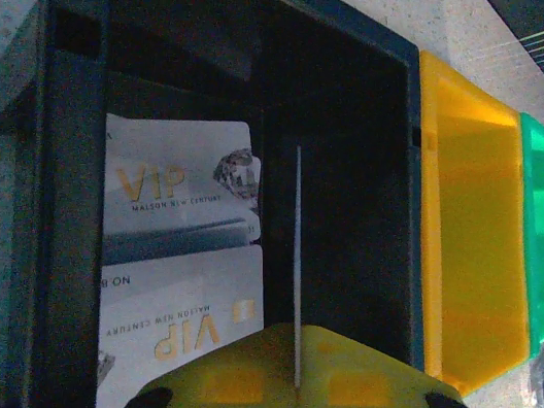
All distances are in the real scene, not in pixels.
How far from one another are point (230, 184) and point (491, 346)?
17.8 cm

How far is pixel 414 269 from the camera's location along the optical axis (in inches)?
5.42

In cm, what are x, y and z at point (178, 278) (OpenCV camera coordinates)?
(-3.4, 2.8, 15.1)

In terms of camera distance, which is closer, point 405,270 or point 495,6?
point 405,270

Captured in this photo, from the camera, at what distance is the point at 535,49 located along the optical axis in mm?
508

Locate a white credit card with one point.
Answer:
(298, 253)

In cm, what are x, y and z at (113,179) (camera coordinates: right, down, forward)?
(-5.3, -0.8, 13.8)

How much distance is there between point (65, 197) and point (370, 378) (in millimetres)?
59

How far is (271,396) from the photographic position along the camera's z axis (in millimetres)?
62

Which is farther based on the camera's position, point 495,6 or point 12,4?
point 495,6

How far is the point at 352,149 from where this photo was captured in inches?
6.08

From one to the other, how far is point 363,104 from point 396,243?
2.11 inches

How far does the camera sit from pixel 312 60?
134 millimetres

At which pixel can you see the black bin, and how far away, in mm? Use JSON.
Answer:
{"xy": [65, 212], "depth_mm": 63}

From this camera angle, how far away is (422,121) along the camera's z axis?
0.144 metres

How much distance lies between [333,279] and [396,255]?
3.0 cm

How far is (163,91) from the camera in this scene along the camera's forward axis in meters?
0.152

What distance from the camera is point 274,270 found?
179mm

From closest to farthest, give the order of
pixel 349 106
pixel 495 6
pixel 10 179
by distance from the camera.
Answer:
1. pixel 10 179
2. pixel 349 106
3. pixel 495 6
